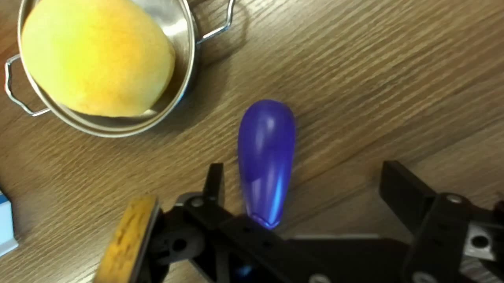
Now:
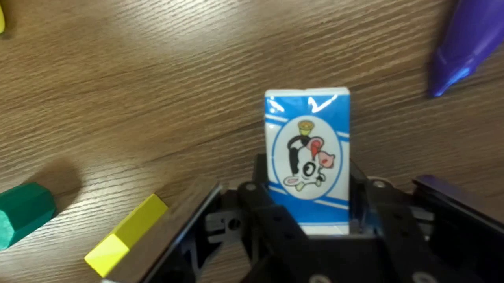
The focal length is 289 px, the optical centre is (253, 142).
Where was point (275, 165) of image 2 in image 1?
out of view
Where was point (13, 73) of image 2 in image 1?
out of view
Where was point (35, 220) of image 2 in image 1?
out of view
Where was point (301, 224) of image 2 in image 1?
on the gripper
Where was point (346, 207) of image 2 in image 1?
on the gripper
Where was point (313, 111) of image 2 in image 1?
out of view
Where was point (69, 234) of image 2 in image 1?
out of view
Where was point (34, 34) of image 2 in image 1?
out of view
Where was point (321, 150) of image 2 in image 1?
out of view
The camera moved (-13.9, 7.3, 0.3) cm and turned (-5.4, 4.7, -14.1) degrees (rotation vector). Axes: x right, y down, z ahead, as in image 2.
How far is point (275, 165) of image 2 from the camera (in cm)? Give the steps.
Match in image 1: out of view, so can't triangulate
Estimated depth ≈ 14.1 cm
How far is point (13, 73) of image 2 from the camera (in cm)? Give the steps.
Match in image 1: out of view, so can't triangulate
Estimated depth ≈ 22.3 cm
